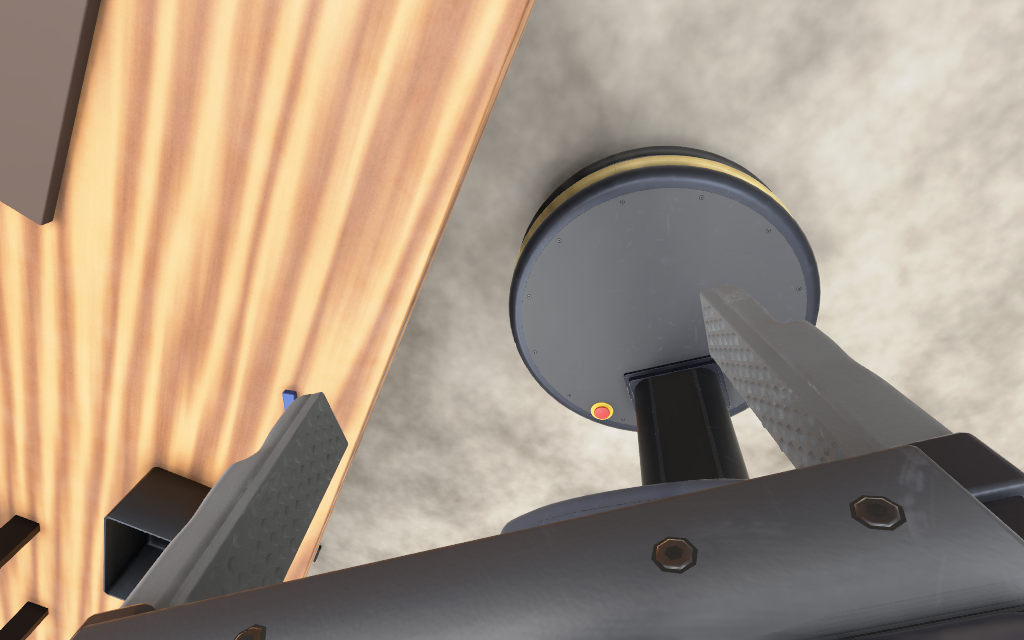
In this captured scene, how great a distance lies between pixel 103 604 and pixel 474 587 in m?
1.147

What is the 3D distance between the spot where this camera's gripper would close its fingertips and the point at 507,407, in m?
1.389

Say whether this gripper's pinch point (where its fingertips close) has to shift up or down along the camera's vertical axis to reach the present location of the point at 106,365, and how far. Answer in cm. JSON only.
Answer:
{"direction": "down", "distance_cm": 3.5}

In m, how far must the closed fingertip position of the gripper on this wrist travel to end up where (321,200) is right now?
0.362

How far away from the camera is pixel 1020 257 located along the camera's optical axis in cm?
112.0

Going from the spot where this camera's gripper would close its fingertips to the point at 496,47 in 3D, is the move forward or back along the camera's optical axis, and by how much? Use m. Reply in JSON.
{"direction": "forward", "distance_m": 0.222}

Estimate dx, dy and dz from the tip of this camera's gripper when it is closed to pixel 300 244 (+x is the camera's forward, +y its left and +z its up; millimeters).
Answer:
(326, 191, 83)

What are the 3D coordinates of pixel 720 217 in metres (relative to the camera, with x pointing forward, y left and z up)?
(0.910, -0.355, 0.175)

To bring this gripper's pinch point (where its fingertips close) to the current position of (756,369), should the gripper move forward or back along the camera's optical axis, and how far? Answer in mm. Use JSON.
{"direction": "back", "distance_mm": 44}

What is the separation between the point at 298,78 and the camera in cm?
40.7

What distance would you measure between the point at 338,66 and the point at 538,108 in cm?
76.9

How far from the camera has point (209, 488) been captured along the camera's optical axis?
0.676 m

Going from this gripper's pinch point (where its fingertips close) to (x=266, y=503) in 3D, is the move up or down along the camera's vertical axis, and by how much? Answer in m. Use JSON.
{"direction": "down", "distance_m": 0.026}

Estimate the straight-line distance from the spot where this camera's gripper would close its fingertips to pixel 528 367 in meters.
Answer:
0.981

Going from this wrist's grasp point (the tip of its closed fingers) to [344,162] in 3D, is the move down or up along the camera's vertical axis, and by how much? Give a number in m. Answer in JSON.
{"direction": "up", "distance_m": 0.144}

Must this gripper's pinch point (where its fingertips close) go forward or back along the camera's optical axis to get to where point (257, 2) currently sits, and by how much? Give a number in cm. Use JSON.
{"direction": "forward", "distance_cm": 22.9}

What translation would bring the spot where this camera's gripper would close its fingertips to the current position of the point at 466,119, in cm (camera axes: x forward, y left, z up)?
(25.0, 3.5, 16.7)

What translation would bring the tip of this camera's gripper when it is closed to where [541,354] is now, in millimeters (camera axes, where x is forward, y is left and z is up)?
(949, -61, -56)

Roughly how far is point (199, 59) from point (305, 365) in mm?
287

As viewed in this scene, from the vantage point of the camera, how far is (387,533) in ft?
6.229
